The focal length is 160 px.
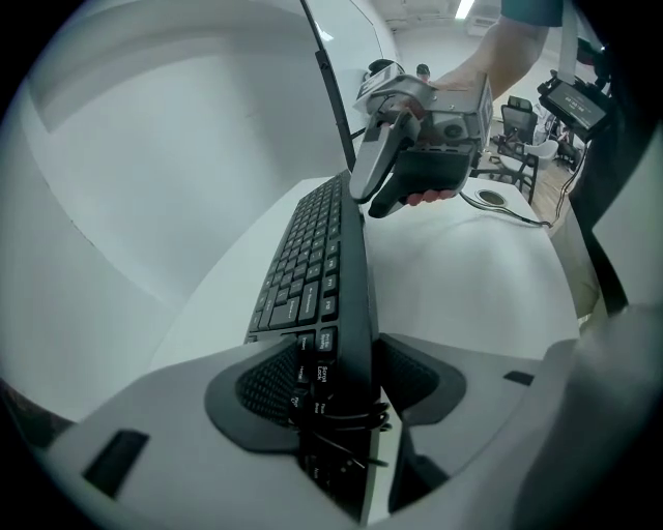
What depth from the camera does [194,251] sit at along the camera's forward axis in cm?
37.2

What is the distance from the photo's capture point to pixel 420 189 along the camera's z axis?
0.142 metres

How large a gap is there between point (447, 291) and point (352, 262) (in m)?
0.114

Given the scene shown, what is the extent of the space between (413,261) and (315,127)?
0.750m

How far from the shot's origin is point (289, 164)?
0.599 meters

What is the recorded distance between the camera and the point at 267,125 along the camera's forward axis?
1.505ft

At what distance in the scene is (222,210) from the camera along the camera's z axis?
0.426m

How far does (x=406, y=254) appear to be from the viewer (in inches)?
7.67

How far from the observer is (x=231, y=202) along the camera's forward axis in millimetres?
447

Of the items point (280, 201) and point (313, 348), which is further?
point (280, 201)

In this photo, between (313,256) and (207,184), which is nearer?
(313,256)

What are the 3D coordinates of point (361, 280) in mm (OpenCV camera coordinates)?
(22, 14, 119)

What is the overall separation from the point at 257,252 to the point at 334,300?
22.4cm

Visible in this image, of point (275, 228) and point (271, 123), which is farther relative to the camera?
point (271, 123)

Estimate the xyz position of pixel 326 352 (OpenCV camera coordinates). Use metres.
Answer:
(-0.004, 0.064, 0.100)

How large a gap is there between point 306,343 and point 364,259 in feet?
0.262

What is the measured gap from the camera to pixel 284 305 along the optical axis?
0.131 m
